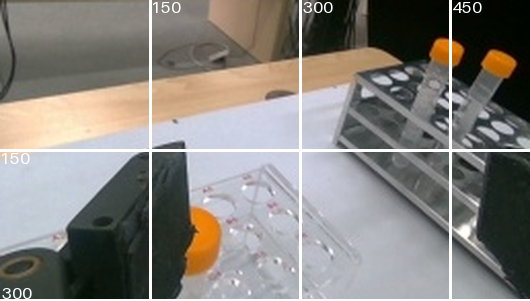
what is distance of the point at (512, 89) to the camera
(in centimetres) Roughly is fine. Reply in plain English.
The camera is 114 centimeters from the point at (512, 89).
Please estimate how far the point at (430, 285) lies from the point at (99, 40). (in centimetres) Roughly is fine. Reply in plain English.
That's roughly 201 centimeters.
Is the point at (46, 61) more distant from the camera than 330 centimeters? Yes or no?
No
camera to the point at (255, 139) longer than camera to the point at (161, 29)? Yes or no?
No
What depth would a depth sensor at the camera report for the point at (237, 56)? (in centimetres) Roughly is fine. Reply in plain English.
Close to 211 centimeters.
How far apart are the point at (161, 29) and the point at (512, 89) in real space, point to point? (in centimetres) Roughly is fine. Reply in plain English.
About 164 centimeters, straight-line.
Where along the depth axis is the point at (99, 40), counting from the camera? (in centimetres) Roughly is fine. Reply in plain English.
The point at (99, 40) sits about 203 centimeters away.
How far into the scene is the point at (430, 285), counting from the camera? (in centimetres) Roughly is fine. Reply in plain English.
Roughly 30 centimeters.
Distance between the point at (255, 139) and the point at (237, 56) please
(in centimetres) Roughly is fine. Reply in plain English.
Best guess: 176 centimeters.
